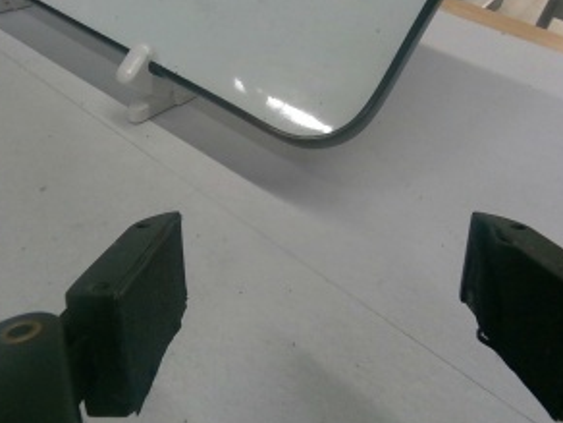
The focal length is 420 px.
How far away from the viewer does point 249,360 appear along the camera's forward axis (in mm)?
145

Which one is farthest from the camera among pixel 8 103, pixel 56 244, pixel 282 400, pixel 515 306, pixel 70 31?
pixel 70 31

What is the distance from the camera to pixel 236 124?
23.4 cm

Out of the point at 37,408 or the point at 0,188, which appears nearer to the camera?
the point at 37,408

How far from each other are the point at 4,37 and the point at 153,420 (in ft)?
0.89

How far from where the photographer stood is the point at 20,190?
0.621 ft

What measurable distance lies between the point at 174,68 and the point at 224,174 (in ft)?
0.19

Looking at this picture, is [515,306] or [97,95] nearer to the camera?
[515,306]

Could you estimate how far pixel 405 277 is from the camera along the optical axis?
0.17m

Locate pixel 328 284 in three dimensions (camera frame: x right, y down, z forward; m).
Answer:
(0.019, 0.030, 0.169)

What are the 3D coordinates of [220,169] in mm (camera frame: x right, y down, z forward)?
(-30, -21, 208)

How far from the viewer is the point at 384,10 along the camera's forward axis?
0.571 feet

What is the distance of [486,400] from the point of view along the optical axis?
5.59 inches

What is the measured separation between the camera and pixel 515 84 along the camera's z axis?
29.0 cm

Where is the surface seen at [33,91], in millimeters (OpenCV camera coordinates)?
(-141, -68, 240)

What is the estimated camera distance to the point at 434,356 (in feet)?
0.50

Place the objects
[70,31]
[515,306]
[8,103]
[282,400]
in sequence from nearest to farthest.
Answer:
[515,306] < [282,400] < [8,103] < [70,31]

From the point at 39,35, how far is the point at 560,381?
33.1cm

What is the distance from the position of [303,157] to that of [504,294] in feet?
0.48

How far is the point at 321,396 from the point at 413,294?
0.06 m

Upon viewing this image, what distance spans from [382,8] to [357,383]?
0.15 m

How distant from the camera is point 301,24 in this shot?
18.6cm

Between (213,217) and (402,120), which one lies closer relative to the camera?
(213,217)
